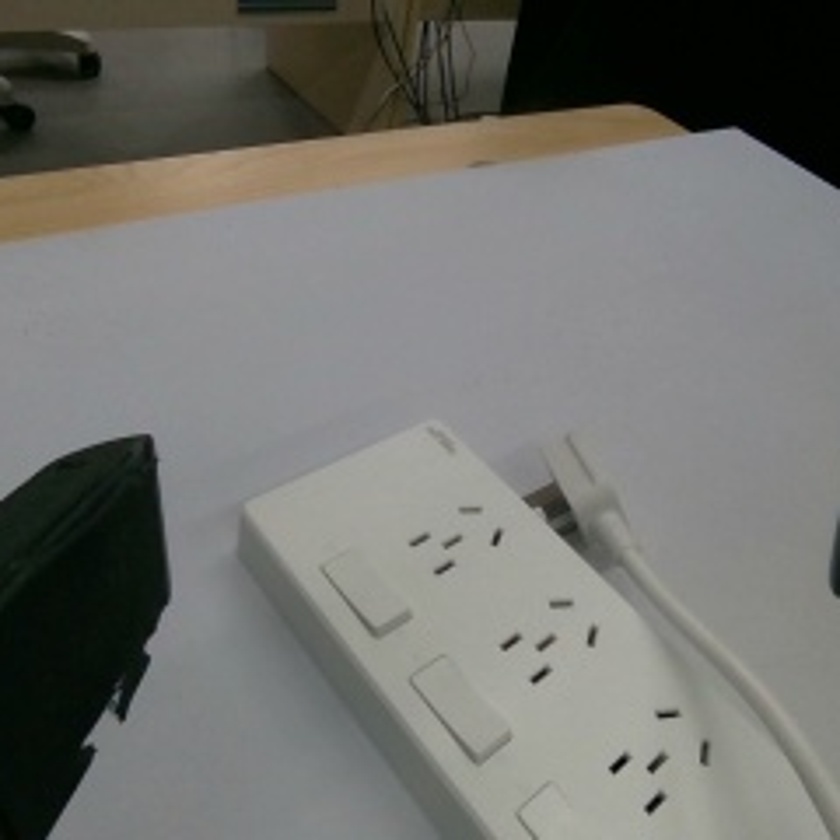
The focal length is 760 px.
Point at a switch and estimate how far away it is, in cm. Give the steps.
Pixel: (467, 715)
Edge pixels: (424, 667), (495, 749)
Apparent span = √((495 - 424)² + (749 - 667)²) = 108 px
Real span ≈ 2.9 cm
Depth = focal length · real span / apparent span = 760 · 2.9 / 108 = 20.4 cm
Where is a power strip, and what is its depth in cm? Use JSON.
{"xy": [561, 729], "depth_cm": 20.8}
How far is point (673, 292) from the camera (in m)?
0.439
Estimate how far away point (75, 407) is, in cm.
29.1
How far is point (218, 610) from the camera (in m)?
0.241
